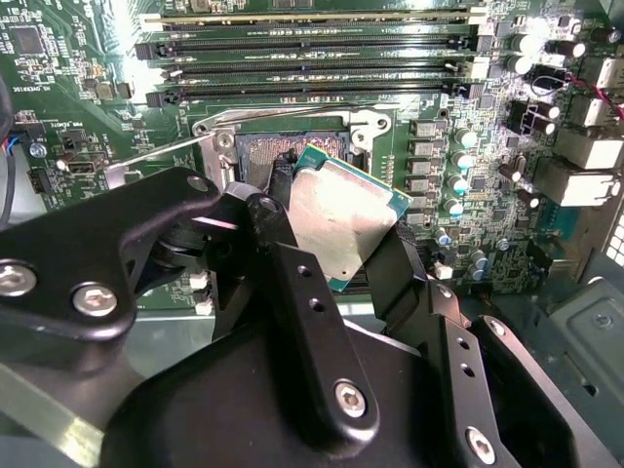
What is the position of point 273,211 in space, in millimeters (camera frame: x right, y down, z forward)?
(-11, -6, 118)

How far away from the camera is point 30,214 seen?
0.24 metres

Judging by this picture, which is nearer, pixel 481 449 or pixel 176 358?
pixel 481 449

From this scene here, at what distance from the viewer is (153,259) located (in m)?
0.11

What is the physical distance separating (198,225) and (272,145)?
106 mm

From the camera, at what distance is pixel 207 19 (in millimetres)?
165

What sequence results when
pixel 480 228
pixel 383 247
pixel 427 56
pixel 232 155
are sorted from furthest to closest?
pixel 480 228 > pixel 232 155 > pixel 427 56 > pixel 383 247

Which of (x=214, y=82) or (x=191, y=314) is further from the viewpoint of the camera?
(x=191, y=314)

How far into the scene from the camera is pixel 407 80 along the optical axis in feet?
0.62

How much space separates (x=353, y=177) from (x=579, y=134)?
0.431ft

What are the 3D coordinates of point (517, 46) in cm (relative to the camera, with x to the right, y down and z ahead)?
(9.8, -8.8, 18.2)

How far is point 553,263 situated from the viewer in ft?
0.72

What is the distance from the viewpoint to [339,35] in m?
0.18

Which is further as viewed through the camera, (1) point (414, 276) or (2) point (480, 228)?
(2) point (480, 228)

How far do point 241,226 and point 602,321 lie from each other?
0.602ft

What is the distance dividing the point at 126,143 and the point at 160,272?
0.404ft

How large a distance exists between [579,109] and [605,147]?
0.079ft

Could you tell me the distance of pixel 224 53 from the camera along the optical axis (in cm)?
18.0

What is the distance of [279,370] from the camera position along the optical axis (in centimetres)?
7.0

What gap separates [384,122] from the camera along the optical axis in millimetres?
201

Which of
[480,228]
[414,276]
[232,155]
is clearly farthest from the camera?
[480,228]

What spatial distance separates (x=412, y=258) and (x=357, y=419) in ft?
0.26

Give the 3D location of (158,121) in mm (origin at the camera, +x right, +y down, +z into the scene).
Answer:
(-78, -57, 197)
